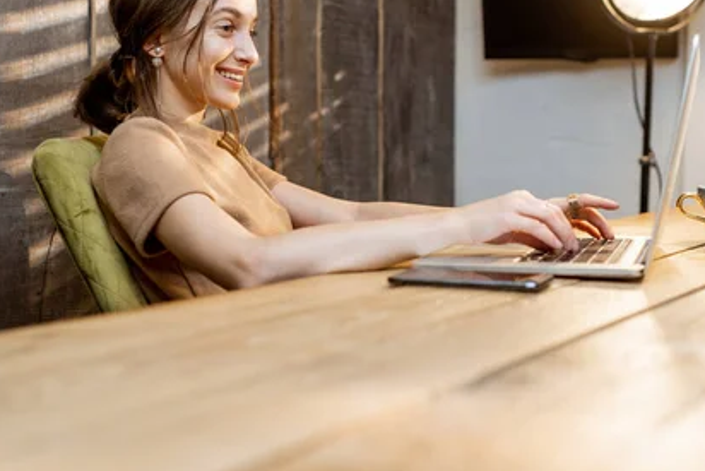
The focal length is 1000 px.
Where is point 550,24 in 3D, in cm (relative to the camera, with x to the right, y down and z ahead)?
(63, -67, 321)

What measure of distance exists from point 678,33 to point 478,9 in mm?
691

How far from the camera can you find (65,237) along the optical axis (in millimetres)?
1490

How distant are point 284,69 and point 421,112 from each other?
0.76 m

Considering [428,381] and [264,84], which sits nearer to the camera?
[428,381]

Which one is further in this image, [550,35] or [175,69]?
[550,35]

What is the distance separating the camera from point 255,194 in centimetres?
175

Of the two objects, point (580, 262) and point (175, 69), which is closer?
point (580, 262)

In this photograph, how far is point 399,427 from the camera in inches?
22.0

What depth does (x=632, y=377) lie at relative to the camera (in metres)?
0.68

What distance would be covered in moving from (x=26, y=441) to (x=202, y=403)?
109 mm

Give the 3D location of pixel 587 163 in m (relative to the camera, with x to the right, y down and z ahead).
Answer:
(0.79, -0.24, 3.34)

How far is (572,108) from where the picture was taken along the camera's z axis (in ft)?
11.0

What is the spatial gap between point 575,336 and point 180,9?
1078mm

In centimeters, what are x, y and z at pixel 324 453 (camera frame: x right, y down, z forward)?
(-1, 11, 51)

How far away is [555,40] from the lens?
3.21m

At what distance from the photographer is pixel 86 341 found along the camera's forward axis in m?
0.79

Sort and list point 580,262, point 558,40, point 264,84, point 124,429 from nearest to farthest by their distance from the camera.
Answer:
1. point 124,429
2. point 580,262
3. point 264,84
4. point 558,40

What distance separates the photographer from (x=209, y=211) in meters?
1.36

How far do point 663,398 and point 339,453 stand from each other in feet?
0.78

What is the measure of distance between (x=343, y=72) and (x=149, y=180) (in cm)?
167

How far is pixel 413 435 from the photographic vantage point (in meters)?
0.54

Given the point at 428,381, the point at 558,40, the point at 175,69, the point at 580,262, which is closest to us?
the point at 428,381
